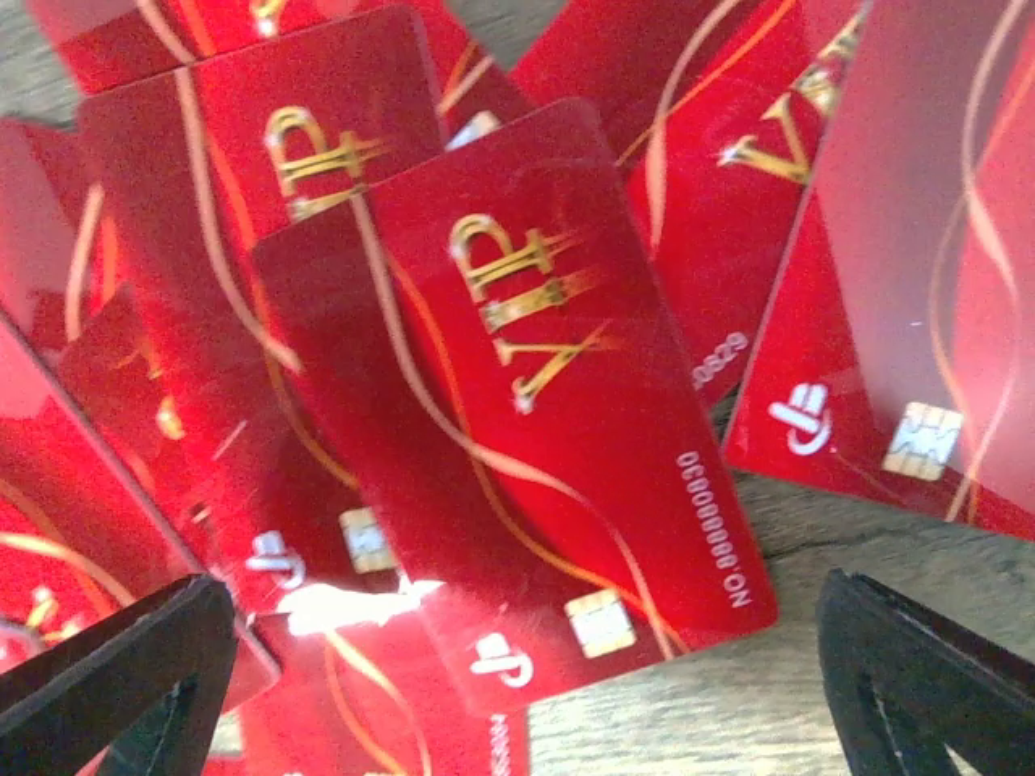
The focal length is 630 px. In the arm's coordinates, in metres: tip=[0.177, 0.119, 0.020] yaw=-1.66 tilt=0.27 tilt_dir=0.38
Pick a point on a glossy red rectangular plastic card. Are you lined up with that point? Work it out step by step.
Glossy red rectangular plastic card: at (890, 395)
Where the gripper would land: (530, 592)
Error right in the picture: about 0.052 m
Error up in the picture: about 0.034 m
Picture right, in the arm's axes = (cos(yaw), sin(yaw)) = (cos(-1.66), sin(-1.66)) = (-0.089, -0.996)
Picture up, in the arm's axes = (-sin(yaw), cos(yaw)) = (0.996, -0.089)
Move = error right * picture right + error up * picture up = 0.052 * (-0.089, -0.996) + 0.034 * (0.996, -0.089) = (0.029, -0.055) m
Goal = tip + move = (0.177, 0.119) + (0.029, -0.055) = (0.206, 0.064) m
Length of the move = sqrt(0.029^2 + (-0.055)^2) = 0.062 m
Lined up (within 0.02 m)? 0.062 >= 0.02, so no
